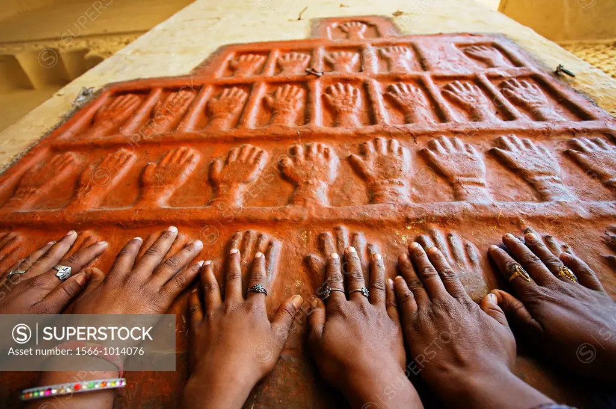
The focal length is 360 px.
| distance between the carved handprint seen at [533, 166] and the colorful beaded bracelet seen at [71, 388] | 51.0 cm |
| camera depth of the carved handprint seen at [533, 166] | 43.4 cm |
